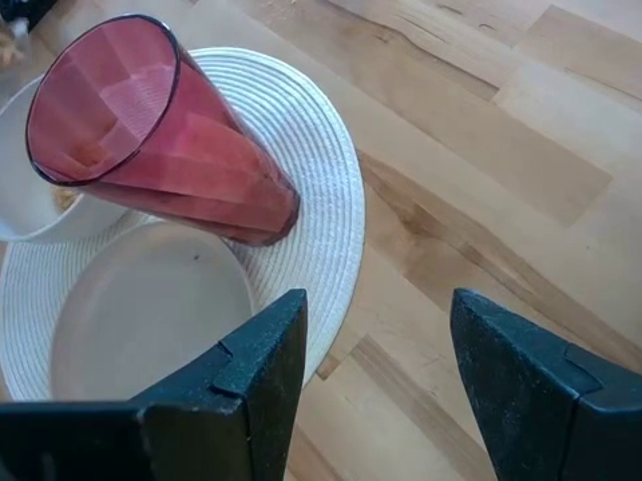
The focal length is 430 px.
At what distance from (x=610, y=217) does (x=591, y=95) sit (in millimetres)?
86

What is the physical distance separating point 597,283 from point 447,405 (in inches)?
4.49

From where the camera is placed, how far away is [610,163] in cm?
26.0

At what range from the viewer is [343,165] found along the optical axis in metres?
0.33

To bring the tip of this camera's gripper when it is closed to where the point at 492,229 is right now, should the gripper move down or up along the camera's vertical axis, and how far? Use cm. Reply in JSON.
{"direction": "up", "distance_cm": 2.6}

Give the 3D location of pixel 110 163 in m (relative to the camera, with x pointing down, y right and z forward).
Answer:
(-0.043, -0.118, 0.253)

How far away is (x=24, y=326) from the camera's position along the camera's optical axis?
40.7 centimetres

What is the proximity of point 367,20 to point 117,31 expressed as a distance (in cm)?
21.6

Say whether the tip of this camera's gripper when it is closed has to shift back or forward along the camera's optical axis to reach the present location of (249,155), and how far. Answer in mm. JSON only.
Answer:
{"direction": "forward", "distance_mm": 148}

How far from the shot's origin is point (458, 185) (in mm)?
295

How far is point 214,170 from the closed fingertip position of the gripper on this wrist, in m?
0.15

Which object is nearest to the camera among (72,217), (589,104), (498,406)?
(498,406)

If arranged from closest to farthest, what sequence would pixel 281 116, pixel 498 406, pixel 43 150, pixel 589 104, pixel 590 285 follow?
1. pixel 498 406
2. pixel 43 150
3. pixel 590 285
4. pixel 589 104
5. pixel 281 116

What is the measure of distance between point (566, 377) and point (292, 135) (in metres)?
0.32

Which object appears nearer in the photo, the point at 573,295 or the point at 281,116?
the point at 573,295

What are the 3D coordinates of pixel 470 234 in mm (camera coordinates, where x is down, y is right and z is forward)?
(-4, 98, 282)

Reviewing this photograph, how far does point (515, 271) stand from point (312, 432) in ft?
0.55

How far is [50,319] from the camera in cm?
39.7

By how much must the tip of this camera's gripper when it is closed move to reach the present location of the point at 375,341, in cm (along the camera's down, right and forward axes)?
(4.8, 1.8, 17.9)

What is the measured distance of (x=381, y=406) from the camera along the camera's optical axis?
0.897 feet

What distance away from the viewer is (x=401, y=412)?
268 millimetres

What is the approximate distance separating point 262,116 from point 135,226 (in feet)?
0.47

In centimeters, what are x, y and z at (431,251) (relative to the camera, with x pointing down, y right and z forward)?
(0.8, 7.4, 28.9)

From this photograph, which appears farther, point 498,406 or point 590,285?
point 590,285

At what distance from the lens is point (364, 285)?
0.30m

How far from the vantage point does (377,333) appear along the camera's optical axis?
28.7 centimetres

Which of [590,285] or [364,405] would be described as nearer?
[590,285]
